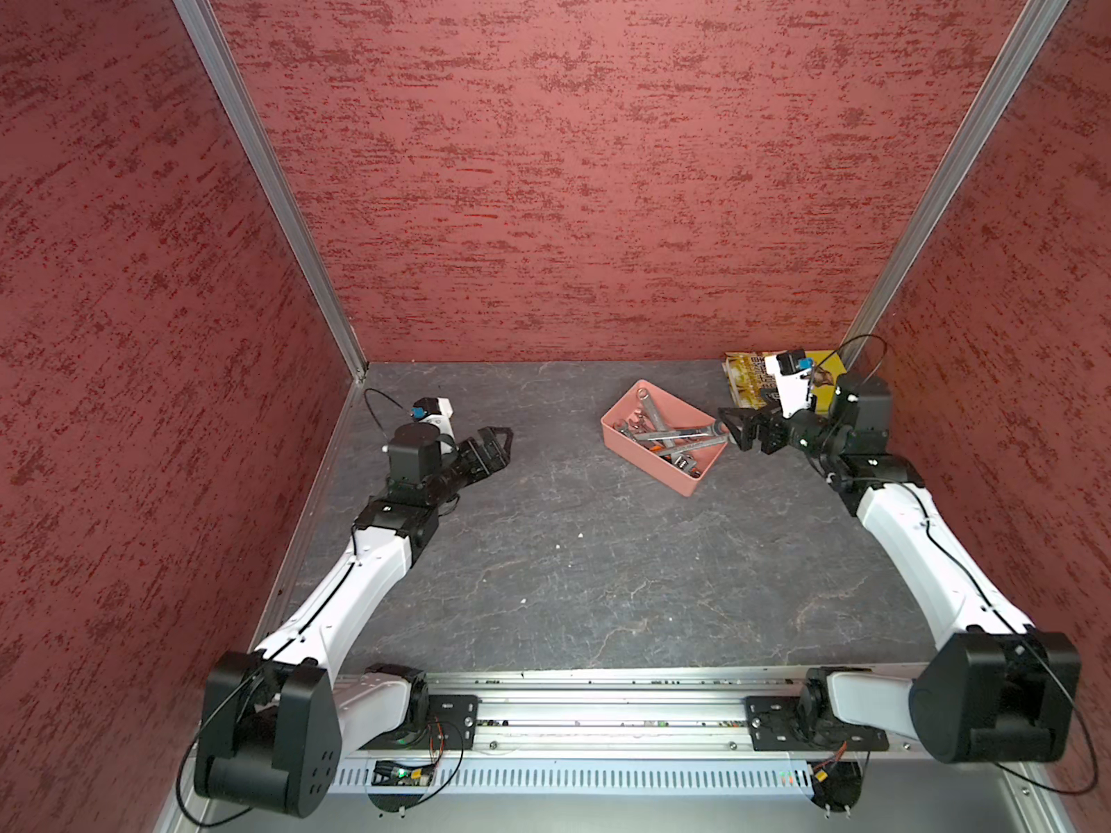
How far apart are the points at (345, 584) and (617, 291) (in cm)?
80.6
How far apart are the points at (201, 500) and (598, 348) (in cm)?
83.3
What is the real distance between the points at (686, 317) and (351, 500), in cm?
82.0
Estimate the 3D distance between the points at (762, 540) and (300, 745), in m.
0.801
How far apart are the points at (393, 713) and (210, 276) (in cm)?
68.4
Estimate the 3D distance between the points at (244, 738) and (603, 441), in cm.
76.6
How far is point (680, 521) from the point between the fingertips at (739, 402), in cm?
28.7
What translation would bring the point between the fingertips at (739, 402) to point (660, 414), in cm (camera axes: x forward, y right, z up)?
28.0, -8.3, -2.0
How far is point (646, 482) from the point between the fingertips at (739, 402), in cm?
29.7
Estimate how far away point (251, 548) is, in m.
0.868
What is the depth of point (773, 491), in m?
1.018
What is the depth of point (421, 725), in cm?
68.1
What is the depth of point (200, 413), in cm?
74.9
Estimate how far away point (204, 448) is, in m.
0.757
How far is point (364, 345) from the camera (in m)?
1.226
